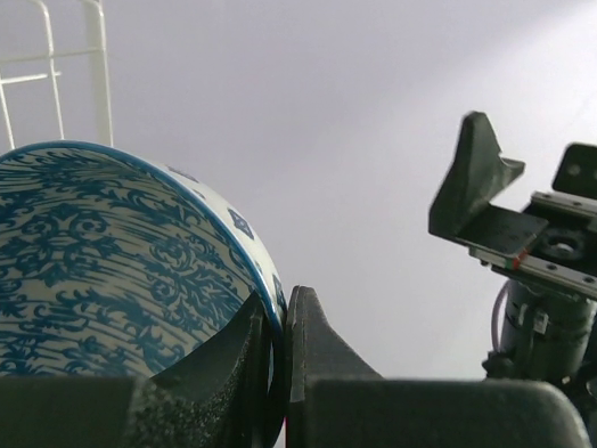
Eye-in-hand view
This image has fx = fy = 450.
(1) What's the as-the-crow-flies distance from point 71,235 to point 458,193 in cm?
Solution: 21.1
(2) How far is point 458,193 from where the picture was taken in cm?
Solution: 27.1
(3) What depth does the camera see point 276,244 at in cm?
Solution: 59.0
(4) How far from the camera would you say point 390,113 is in cm?
Solution: 58.8
(5) Please tell me the depth of point 427,259 as seen from the camera. Give it in cm.
Solution: 66.0
(6) What's the range from the camera to point 550,25 in cm?
Solution: 61.6
(7) So which is further, point 350,148 or point 71,235?
Solution: point 350,148
(8) What distance separates point 350,148 from point 276,244 in cm?
Solution: 15.8
